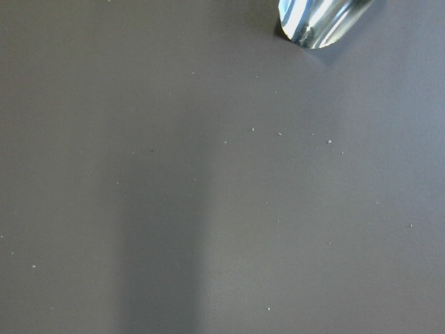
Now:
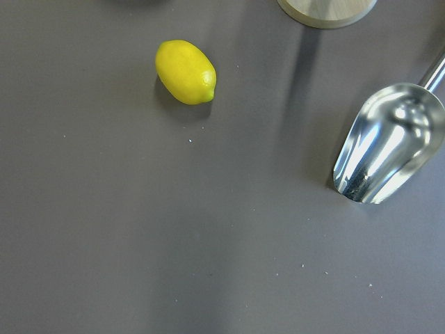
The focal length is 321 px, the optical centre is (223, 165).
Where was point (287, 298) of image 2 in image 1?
[238, 166]
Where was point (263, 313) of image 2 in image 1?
[214, 185]
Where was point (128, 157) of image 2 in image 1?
[39, 29]
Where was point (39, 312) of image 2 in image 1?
out of view
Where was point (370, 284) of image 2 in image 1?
[330, 140]
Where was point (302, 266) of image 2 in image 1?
[252, 129]
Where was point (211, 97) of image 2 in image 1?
out of view
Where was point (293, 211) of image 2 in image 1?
[238, 69]
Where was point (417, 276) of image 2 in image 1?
[382, 125]
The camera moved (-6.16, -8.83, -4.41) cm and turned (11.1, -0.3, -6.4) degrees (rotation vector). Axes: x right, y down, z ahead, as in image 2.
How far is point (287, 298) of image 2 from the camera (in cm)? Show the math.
Match in image 1: (238, 166)
Lens distortion: small
Without the rotation = (238, 166) rotated by (-11.1, 0.3, 6.4) degrees = (236, 231)
Shift in y = 231 − 298 = -67 px
Pixels from centre = 231 − 165 = 66 px
Depth = (focal length × move down − pixels from centre × move ahead) ÷ shift = (321 × (-8.83) − 66 × (-4.41)) ÷ (-67) = (-2834.43 − (-291.06)) ÷ (-67) = -2543.37 ÷ (-67) = 38.0 cm
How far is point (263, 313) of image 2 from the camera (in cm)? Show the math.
Match in image 1: (214, 185)
Lens distortion: small
Without the rotation = (214, 185) rotated by (-11.1, 0.3, 6.4) degrees = (210, 248)
Shift in y = 248 − 313 = -65 px
Pixels from centre = 248 − 165 = 83 px
Depth = (focal length × move down − pixels from centre × move ahead) ÷ shift = (321 × (-8.83) − 83 × (-4.41)) ÷ (-65) = (-2834.43 − (-366.03)) ÷ (-65) = -2468.4 ÷ (-65) = 38.0 cm
